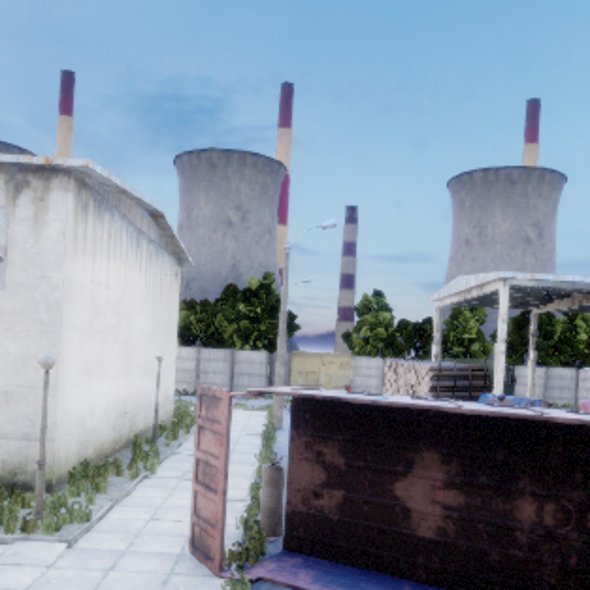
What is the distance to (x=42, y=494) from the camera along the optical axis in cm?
1152

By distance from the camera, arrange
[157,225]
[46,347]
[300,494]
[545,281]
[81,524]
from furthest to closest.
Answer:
1. [545,281]
2. [157,225]
3. [46,347]
4. [81,524]
5. [300,494]

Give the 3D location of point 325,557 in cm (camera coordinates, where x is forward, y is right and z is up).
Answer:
(1032, 53, -469)

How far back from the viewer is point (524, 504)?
8.89 meters

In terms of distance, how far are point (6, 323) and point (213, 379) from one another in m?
33.3

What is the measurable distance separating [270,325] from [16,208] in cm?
3818

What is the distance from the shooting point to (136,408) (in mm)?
22713

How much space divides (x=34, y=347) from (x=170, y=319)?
14.4m

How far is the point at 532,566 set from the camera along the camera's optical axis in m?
8.73

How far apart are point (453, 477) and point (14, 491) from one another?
396 inches

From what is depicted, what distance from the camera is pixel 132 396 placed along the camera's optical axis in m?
22.1

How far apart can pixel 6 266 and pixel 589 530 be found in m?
13.6

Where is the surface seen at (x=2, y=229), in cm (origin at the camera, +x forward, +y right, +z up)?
(2662, -1283, 275)

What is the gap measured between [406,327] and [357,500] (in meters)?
50.6

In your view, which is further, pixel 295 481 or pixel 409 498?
pixel 295 481

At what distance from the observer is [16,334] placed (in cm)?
1464

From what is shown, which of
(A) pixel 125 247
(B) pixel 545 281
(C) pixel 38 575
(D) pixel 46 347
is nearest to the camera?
(C) pixel 38 575

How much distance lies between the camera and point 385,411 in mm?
10117

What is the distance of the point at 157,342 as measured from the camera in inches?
1028

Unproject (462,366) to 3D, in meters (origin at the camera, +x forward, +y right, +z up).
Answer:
(33.12, 9.19, -4.10)

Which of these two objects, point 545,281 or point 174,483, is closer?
point 174,483

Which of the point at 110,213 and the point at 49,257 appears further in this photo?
the point at 110,213

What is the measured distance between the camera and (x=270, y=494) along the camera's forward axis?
11.9 meters
